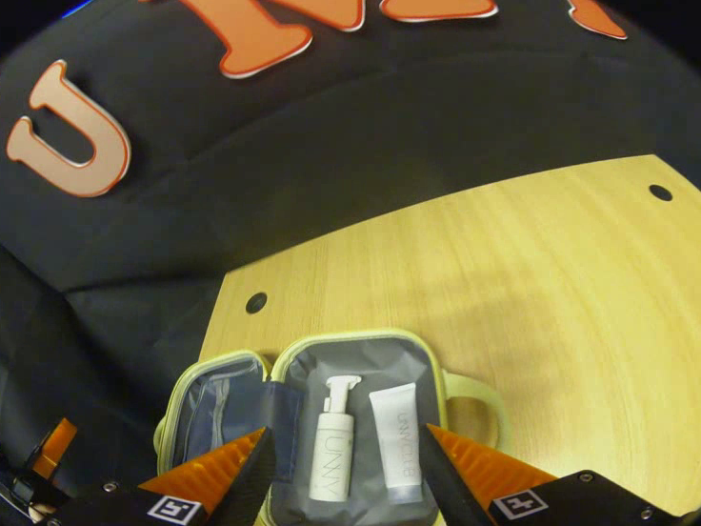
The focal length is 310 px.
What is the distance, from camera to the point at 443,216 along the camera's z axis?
528 millimetres

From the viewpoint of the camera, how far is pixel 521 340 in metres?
0.322

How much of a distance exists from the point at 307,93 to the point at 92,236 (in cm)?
51.4

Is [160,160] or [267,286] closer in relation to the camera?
[160,160]

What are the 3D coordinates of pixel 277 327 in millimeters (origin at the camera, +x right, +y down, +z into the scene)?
(-128, 127, 515)

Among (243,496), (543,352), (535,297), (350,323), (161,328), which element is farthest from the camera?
(161,328)

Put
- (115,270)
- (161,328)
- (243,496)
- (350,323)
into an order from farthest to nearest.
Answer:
(161,328), (115,270), (350,323), (243,496)

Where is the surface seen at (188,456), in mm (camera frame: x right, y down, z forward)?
(-240, 314, 314)

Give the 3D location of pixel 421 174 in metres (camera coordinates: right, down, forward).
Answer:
(0.121, -0.174, 0.497)

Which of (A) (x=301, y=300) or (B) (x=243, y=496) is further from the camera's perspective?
(A) (x=301, y=300)

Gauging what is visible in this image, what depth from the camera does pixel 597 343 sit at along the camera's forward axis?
268mm

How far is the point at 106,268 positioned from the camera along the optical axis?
519 mm

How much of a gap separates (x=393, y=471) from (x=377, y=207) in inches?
18.83

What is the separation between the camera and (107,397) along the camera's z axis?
524 mm

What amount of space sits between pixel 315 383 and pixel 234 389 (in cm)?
13.3

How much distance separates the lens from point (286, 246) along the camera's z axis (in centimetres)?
62.0

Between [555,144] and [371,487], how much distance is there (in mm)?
665

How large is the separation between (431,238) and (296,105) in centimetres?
32.0

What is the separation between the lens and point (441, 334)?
0.378 m

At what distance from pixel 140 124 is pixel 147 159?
0.244 feet

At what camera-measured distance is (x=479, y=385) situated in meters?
0.305

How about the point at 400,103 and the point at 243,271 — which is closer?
the point at 400,103

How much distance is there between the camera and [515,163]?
1.552 feet
